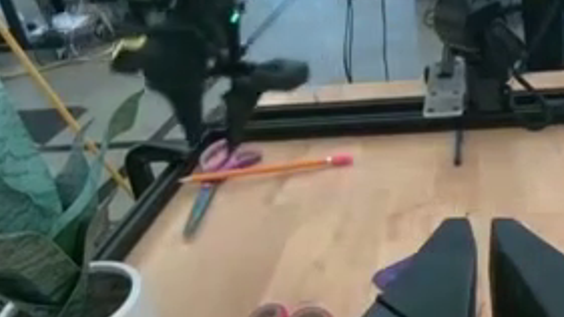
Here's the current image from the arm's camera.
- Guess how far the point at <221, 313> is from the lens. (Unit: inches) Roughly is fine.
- Approx. 23 in.
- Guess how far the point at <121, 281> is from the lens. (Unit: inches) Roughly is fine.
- Approx. 21 in.
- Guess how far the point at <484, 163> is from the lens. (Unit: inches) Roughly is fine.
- Approx. 28 in.
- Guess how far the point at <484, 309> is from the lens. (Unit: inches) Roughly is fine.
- Approx. 20 in.
